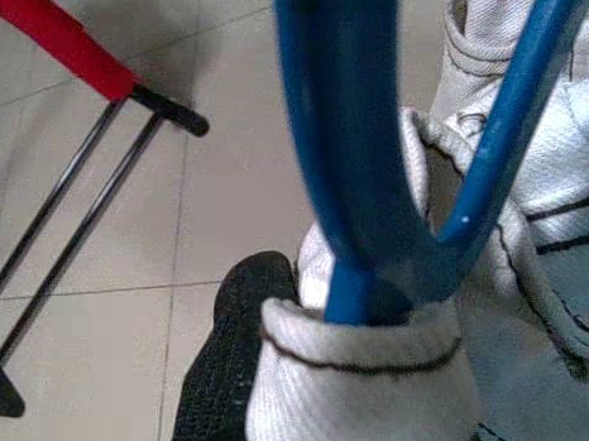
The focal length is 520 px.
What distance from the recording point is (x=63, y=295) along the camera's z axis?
98.5cm

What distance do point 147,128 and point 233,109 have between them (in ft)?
0.612

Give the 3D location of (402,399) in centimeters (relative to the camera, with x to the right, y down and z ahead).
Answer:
(1.3, 2.2, 6.2)

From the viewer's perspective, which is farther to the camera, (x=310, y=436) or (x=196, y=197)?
(x=196, y=197)

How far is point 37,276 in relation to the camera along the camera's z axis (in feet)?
3.390

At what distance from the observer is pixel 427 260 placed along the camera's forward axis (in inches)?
2.71

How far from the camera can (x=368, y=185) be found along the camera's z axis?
0.065 m

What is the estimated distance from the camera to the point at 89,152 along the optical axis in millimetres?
1072

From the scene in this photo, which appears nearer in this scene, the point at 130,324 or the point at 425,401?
the point at 425,401

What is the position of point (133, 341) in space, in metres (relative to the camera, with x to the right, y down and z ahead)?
(-0.285, 0.216, 0.885)

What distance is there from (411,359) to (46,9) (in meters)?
0.851

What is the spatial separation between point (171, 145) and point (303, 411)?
0.981m

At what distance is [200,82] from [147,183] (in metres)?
0.227

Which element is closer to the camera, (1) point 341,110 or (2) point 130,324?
(1) point 341,110

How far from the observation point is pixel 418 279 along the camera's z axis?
6.8 centimetres

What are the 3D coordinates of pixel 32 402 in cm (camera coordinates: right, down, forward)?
(-50.0, 34.8, 93.3)

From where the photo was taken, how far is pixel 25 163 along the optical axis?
1162 millimetres

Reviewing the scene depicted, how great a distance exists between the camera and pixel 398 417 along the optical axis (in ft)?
0.201

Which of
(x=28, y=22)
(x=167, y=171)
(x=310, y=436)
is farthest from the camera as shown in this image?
(x=167, y=171)

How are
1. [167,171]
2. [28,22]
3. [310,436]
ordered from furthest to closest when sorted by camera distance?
[167,171]
[28,22]
[310,436]

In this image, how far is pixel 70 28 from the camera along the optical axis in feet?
2.586

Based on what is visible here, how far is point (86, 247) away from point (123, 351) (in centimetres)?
24.1
